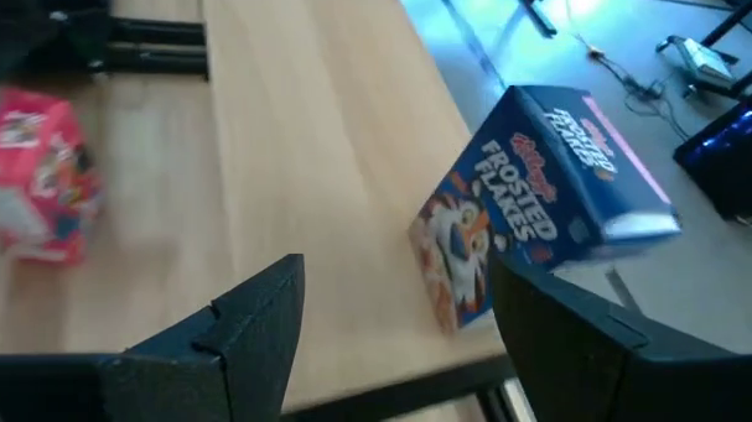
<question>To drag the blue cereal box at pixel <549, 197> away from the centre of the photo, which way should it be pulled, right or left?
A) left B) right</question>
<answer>B</answer>
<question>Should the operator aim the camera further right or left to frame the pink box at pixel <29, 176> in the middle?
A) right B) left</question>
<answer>B</answer>
